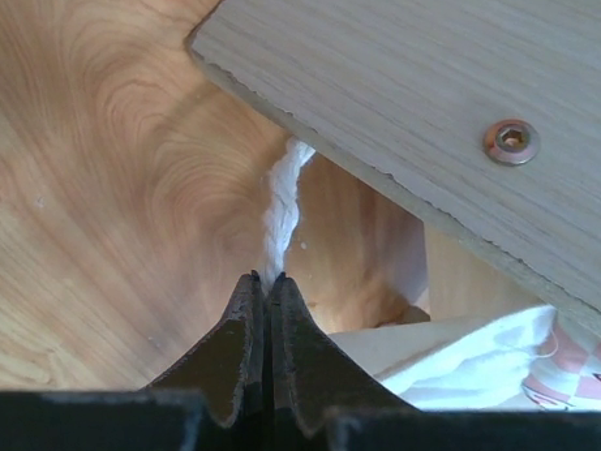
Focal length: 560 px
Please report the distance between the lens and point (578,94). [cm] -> The depth is 13.2 centimeters.
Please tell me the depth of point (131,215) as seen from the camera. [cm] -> Its depth is about 19.6 centimeters.
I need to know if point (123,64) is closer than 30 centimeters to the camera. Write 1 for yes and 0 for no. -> 1
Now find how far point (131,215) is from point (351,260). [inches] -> Best guess: 8.7 inches.
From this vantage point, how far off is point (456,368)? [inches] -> Around 7.2 inches.
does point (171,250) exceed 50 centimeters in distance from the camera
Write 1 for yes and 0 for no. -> 0
